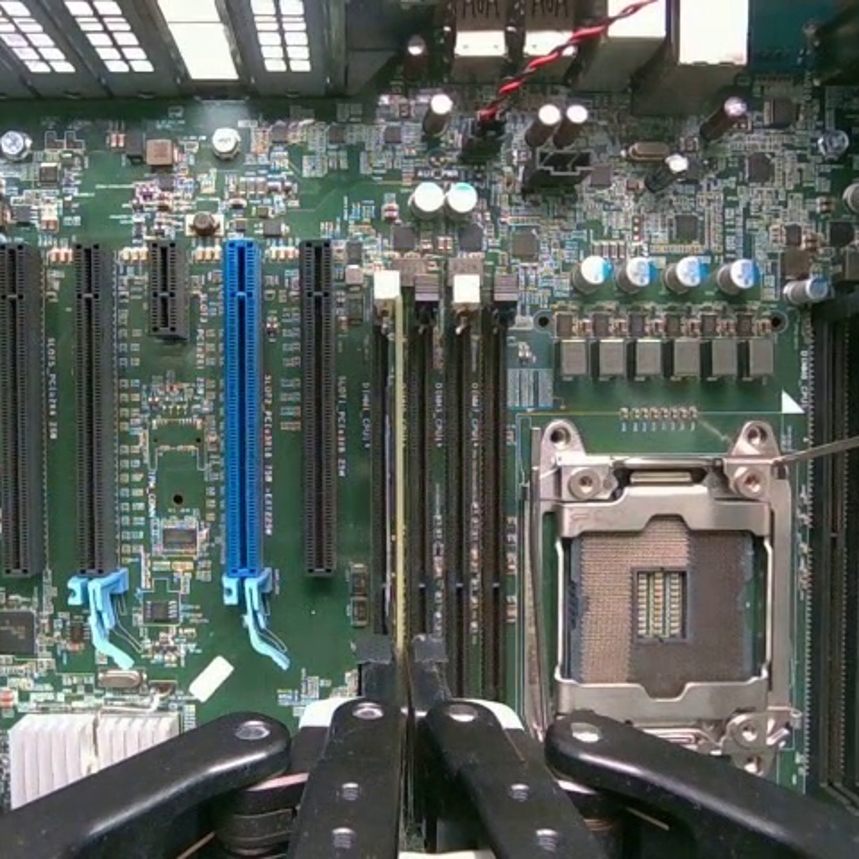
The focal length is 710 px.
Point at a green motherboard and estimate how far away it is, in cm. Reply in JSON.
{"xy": [188, 485], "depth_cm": 19.9}
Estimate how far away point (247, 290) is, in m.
0.19
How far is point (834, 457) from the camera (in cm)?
19.9
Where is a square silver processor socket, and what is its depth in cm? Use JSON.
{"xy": [663, 582], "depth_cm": 19.7}
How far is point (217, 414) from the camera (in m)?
0.20
